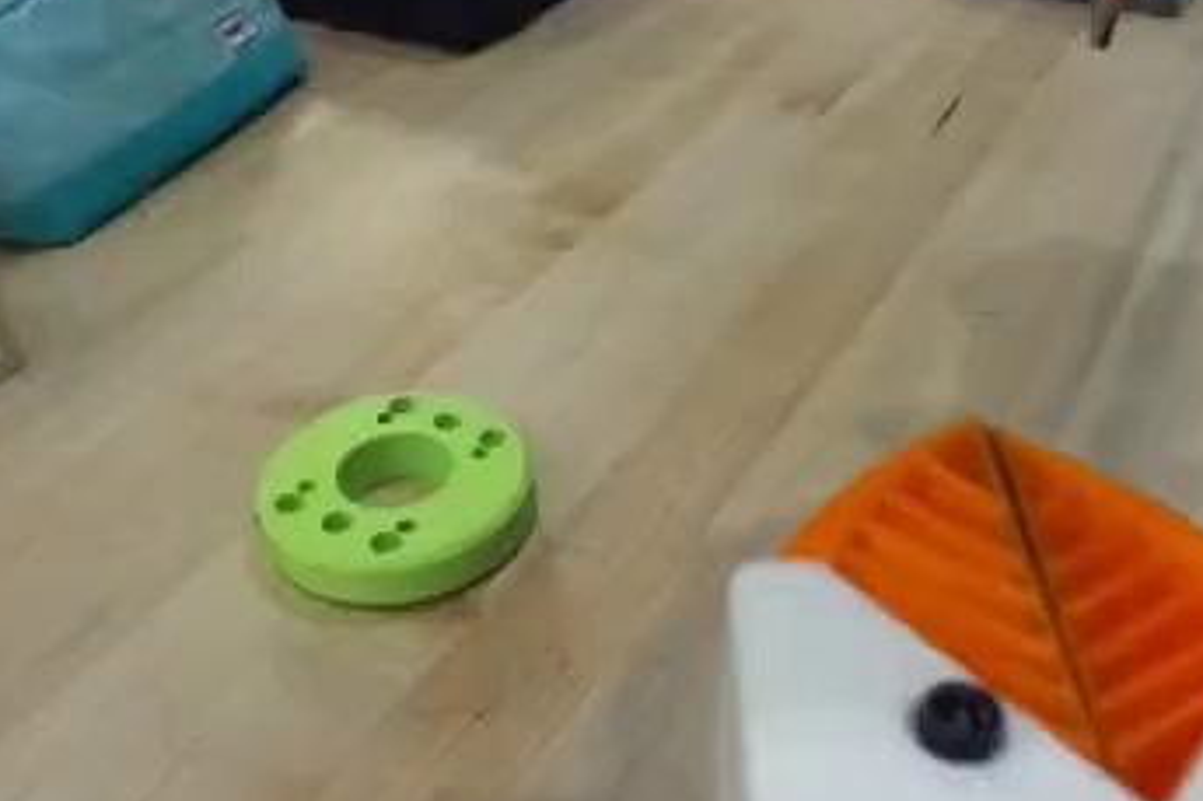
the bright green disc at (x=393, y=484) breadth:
8.8 cm
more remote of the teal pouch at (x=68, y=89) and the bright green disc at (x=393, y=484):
the teal pouch
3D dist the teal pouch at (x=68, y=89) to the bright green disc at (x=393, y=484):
28.0 cm
